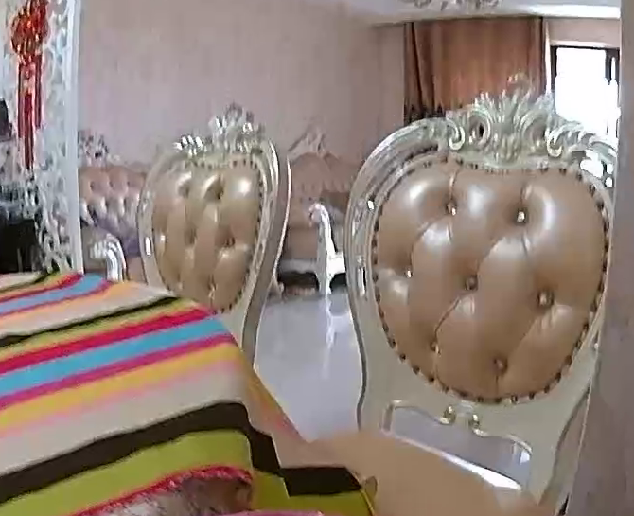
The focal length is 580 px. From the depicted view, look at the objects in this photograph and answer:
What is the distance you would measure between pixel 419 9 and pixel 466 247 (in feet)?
16.486

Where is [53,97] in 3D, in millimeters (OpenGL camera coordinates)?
(-1267, 850, -2593)

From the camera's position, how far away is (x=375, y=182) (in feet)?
3.460

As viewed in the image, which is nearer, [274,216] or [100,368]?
[100,368]

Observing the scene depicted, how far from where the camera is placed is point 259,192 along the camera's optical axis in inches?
54.19

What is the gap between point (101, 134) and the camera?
11.766 feet

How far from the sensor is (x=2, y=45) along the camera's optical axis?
286.8cm

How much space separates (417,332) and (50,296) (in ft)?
2.051

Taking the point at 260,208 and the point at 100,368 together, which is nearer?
the point at 100,368

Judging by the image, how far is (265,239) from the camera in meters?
1.348

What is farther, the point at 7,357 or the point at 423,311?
the point at 423,311

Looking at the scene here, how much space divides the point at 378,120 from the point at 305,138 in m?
1.110

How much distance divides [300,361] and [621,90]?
2926 mm

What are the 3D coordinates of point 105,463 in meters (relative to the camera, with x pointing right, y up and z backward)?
(-0.148, -0.133, -0.364)

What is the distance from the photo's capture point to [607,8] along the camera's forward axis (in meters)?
4.071

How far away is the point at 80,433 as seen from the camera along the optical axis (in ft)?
1.353

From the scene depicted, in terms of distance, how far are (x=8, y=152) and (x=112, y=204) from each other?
31.46 inches

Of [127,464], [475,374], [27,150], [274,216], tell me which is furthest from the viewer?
[27,150]

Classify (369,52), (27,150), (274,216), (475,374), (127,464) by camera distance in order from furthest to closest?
(369,52) → (27,150) → (274,216) → (475,374) → (127,464)

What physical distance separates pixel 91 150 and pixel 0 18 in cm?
108.2

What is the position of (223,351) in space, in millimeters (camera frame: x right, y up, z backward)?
(-98, -96, -605)

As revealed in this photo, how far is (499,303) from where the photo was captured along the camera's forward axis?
33.58 inches

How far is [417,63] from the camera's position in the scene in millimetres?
5727
